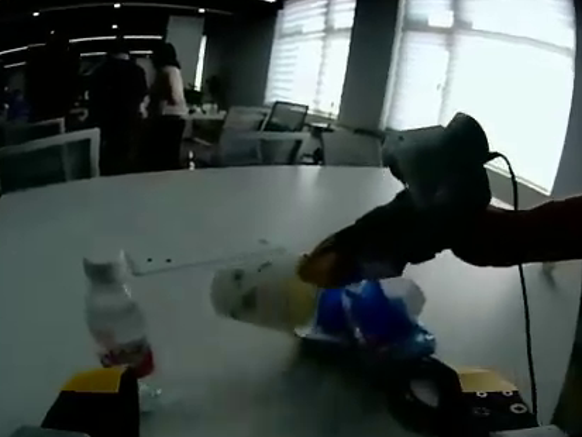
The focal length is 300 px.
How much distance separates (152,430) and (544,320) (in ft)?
2.285

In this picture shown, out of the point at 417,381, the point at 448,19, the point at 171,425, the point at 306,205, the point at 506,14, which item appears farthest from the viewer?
the point at 448,19

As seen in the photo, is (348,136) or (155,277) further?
(348,136)

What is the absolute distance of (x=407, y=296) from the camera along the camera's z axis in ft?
1.177

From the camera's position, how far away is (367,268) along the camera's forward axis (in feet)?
0.827

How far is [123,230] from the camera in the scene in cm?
57.7

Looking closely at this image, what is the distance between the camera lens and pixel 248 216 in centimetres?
72.3

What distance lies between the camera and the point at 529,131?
1.692m

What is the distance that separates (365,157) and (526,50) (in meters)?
1.754

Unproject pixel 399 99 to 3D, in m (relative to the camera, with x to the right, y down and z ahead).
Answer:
(1.130, -1.266, 2.841)

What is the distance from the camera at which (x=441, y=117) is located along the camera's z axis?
2.419 meters

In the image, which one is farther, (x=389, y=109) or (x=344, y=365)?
(x=389, y=109)

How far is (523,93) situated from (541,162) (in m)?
0.568

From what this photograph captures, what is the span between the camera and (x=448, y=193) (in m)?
0.194

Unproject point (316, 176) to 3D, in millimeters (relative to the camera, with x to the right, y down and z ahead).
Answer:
(95, -158, 1130)

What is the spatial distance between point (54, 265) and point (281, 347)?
1.440ft

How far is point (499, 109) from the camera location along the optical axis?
189.2cm

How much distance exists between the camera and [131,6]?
381.2cm

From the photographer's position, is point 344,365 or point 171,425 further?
point 344,365

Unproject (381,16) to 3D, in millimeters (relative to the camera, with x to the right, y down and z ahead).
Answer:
(995, -2311, 2727)

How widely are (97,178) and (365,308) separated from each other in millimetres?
942

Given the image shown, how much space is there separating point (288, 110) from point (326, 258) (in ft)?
10.482

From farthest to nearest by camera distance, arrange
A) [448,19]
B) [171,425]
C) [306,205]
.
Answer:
[448,19] → [306,205] → [171,425]
